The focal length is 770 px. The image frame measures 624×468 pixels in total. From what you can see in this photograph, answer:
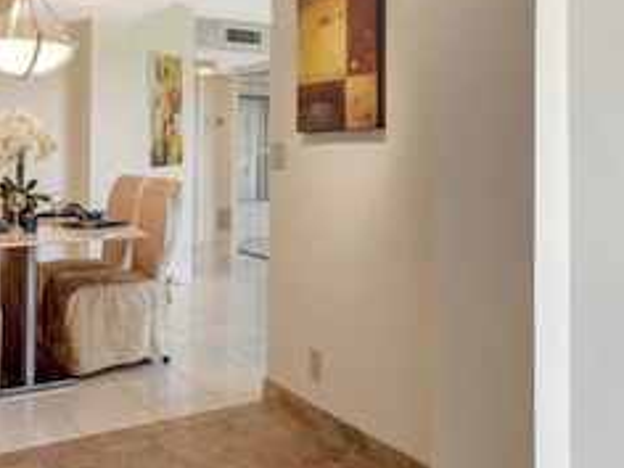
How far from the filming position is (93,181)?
6.51 meters

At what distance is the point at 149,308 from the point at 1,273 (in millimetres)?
1027

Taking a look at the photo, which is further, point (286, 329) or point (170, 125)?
point (170, 125)

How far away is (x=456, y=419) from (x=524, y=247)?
63 centimetres

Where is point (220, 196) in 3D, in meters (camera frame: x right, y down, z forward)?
(-1.17, -0.53, 10.27)

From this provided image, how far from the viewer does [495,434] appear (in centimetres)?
228

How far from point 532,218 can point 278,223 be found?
68.1 inches

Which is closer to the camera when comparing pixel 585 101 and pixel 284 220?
pixel 585 101

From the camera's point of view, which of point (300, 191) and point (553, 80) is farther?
point (300, 191)

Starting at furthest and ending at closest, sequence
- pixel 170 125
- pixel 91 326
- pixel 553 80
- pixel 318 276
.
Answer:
1. pixel 170 125
2. pixel 91 326
3. pixel 318 276
4. pixel 553 80

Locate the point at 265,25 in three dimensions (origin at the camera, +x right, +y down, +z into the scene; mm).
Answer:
(-463, -2187, 7812)

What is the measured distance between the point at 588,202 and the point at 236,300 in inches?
177

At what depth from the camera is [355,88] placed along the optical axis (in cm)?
300

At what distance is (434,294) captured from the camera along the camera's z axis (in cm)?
249

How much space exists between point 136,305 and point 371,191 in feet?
6.43

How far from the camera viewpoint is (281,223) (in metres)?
3.63

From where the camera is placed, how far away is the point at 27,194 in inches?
184

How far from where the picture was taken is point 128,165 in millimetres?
6748

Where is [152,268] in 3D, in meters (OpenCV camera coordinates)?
(-0.90, 0.17, 4.55)

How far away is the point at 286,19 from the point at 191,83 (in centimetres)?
405

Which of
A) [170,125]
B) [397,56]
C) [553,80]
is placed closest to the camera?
[553,80]

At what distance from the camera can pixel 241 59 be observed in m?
8.28

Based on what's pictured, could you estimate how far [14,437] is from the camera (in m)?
3.55
